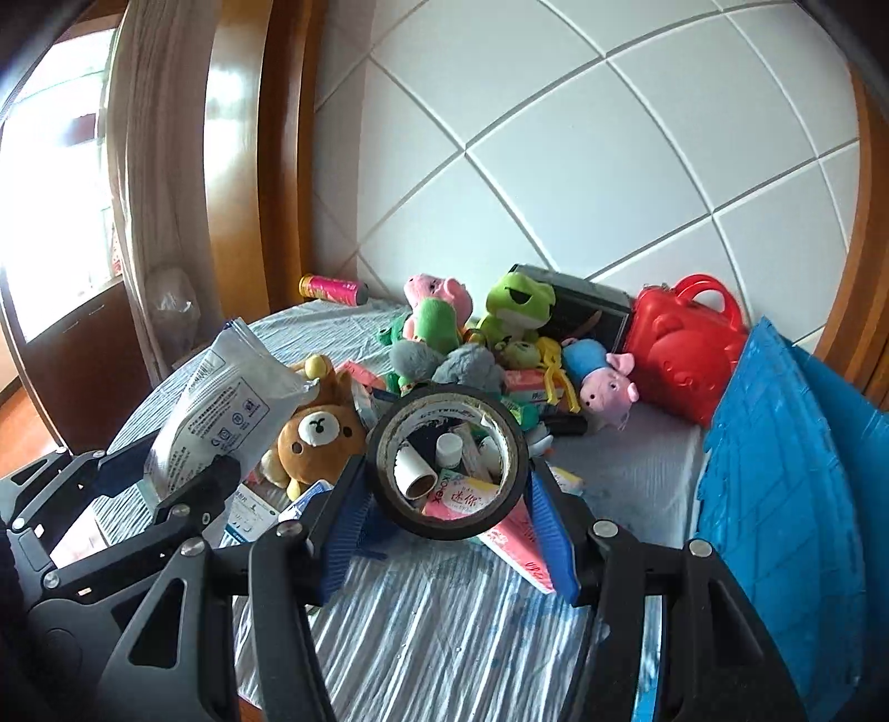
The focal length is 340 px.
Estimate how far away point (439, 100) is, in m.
0.616
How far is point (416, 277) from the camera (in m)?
0.552
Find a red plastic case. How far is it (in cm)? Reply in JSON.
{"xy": [687, 347], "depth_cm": 53.1}
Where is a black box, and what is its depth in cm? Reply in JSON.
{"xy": [582, 299], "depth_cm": 64.0}
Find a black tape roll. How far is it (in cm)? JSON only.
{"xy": [427, 404], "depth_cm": 12.7}
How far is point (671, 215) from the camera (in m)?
0.570
